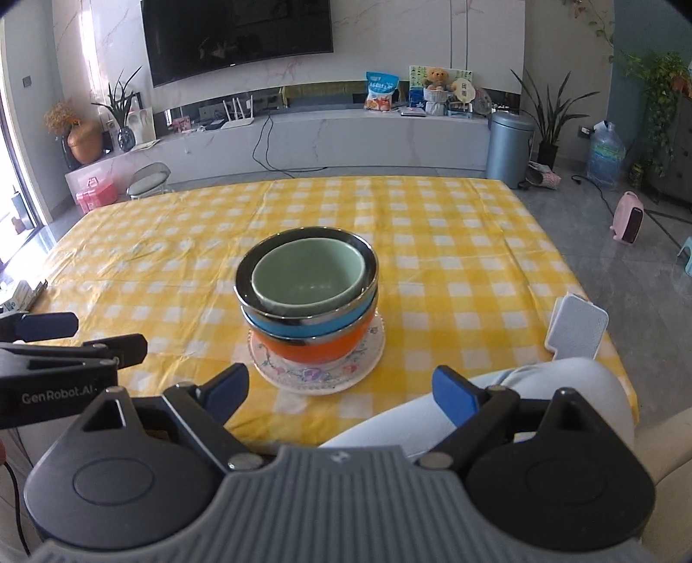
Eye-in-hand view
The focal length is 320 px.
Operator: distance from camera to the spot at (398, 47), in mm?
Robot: 1507 mm
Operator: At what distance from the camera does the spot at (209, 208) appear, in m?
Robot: 0.646 m
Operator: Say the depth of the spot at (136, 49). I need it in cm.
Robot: 141.4 cm
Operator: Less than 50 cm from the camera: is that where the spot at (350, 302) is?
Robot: Yep
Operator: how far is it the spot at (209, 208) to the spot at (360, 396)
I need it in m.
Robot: 0.533 m
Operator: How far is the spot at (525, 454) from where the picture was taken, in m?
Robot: 0.054 m
